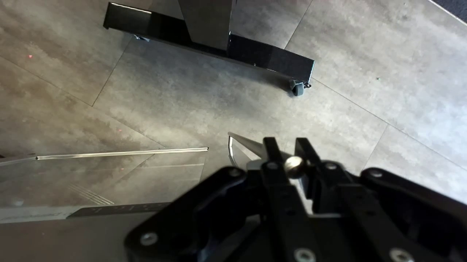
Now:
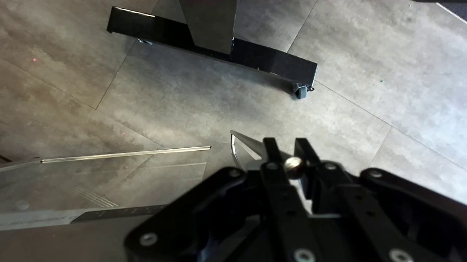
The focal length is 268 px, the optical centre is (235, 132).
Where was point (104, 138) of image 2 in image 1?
[100, 135]
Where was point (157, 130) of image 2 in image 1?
[153, 127]
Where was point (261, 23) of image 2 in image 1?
[258, 20]
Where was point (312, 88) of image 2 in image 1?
[309, 85]
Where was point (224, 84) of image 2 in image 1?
[222, 82]
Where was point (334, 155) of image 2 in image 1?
[331, 152]
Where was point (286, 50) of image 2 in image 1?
[283, 47]
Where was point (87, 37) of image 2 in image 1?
[84, 34]
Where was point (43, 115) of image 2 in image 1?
[39, 112]
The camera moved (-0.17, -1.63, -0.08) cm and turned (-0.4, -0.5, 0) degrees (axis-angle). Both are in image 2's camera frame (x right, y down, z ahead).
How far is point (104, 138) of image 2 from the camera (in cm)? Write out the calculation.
Same point in image 1: (100, 135)
Lens distortion: small
Corrected for the turn = (100, 135) rotated by (0.4, 0.5, 0) degrees = (103, 133)
Shift in y = 133 - 138 = -5 px, too small to triangulate
Estimated depth ≈ 89.1 cm
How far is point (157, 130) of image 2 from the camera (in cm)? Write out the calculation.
Same point in image 1: (153, 127)
Lens distortion: small
Corrected for the turn = (153, 127) rotated by (0.4, 0.5, 0) degrees = (156, 125)
Shift in y = 125 - 130 = -5 px, too small to triangulate
Estimated depth ≈ 90.1 cm
